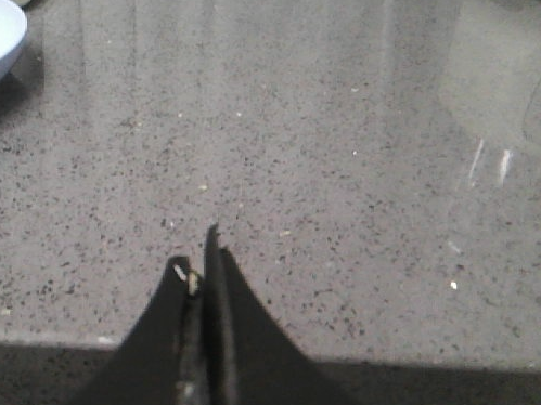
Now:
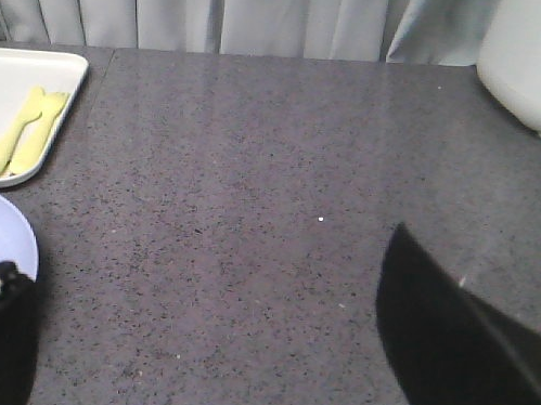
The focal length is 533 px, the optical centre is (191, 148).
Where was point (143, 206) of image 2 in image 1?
[139, 30]
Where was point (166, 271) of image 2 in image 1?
[163, 68]
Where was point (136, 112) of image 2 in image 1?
out of view
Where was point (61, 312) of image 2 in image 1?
[50, 87]
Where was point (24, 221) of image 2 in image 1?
[11, 5]
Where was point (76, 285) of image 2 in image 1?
[67, 72]
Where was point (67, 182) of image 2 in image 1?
[59, 13]
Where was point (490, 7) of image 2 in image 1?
out of view
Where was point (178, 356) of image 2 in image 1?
[176, 117]
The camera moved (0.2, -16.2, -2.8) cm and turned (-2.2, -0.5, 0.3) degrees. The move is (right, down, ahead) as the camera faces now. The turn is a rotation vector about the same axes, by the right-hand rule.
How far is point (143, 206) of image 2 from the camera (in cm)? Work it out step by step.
Match in image 1: (139, 30)
Lens distortion: small
Corrected for the turn = (139, 30) rotated by (2.2, 0.5, -0.3) degrees = (143, 9)
Parallax in y = 9 - 206 = -197 px
Pixels from centre = 9 - 148 = -139 px
Depth = (focal length × move down - pixels from centre × move ahead) / parallax = (533 × (-16.2) - (-139) × (-2.8)) / (-197) = (-8634.6 - 389.2) / (-197) = -9023.8 / (-197) = 45.8 cm
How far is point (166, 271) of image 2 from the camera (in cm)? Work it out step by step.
Match in image 1: (163, 68)
Lens distortion: small
Corrected for the turn = (163, 68) rotated by (2.2, 0.5, -0.3) degrees = (167, 47)
Parallax in y = 47 - 271 = -224 px
Pixels from centre = 47 - 148 = -101 px
Depth = (focal length × move down - pixels from centre × move ahead) / parallax = (533 × (-16.2) - (-101) × (-2.8)) / (-224) = (-8634.6 - 282.8) / (-224) = -8917.4 / (-224) = 39.8 cm
